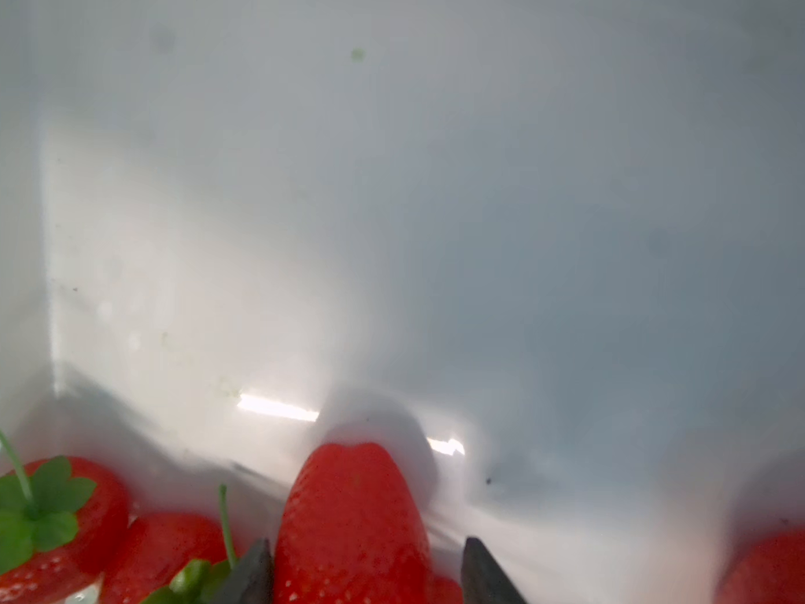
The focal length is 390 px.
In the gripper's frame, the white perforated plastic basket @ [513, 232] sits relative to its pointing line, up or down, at 0.070 metres up.
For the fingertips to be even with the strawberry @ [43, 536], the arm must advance 0.009 metres.
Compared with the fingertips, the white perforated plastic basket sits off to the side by 0.034 metres right.
